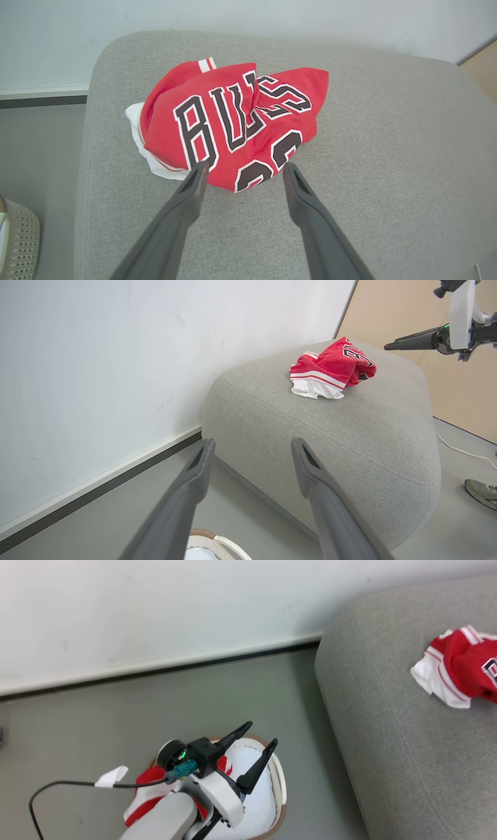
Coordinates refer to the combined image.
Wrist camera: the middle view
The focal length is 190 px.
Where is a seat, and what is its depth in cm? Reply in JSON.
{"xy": [349, 435], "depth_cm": 36.1}
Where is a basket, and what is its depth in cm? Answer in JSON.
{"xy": [217, 544], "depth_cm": 35.1}
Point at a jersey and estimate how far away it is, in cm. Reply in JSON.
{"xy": [334, 367], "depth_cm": 38.9}
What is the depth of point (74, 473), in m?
0.44
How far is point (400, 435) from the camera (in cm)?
36.4
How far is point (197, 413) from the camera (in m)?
0.69
